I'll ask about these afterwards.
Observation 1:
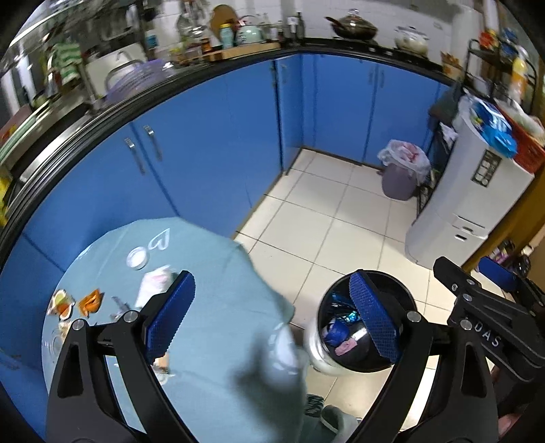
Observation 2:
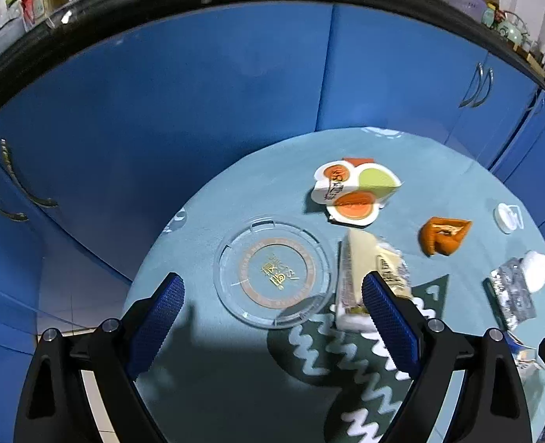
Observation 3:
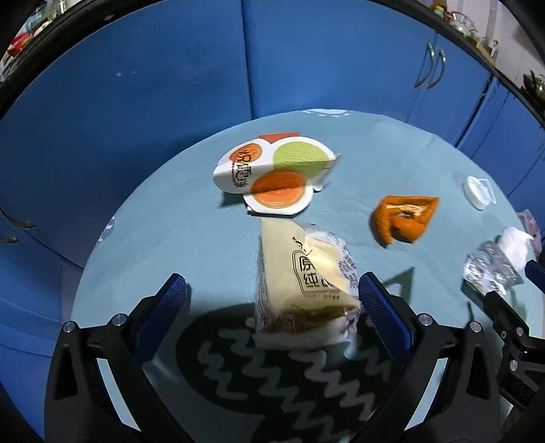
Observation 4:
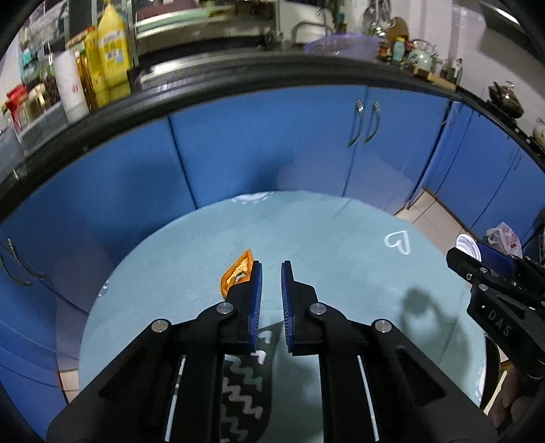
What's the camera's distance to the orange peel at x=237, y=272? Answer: approx. 23 cm
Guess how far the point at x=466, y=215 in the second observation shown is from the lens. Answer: approx. 21 cm
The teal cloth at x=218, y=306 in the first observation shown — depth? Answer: approx. 25 cm
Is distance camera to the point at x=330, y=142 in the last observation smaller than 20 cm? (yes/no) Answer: no
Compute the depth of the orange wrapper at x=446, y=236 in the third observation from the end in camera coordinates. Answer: approx. 18 cm
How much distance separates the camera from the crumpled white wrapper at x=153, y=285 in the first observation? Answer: approx. 25 cm
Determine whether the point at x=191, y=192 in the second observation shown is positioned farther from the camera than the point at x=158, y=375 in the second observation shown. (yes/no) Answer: yes
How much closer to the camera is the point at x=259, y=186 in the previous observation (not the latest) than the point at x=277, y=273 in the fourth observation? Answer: 10 cm
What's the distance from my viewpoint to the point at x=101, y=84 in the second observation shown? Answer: approx. 13 cm
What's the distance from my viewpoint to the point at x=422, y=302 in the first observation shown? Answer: approx. 73 cm
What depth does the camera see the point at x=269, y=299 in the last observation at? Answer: approx. 22 cm
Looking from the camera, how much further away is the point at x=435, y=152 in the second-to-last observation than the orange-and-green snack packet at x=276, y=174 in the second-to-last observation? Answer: approx. 6 cm
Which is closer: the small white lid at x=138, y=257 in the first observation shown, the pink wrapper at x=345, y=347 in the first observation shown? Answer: the small white lid
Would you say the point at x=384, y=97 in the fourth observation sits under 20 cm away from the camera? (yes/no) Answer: no
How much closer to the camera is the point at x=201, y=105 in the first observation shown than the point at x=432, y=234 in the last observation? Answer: 43 cm
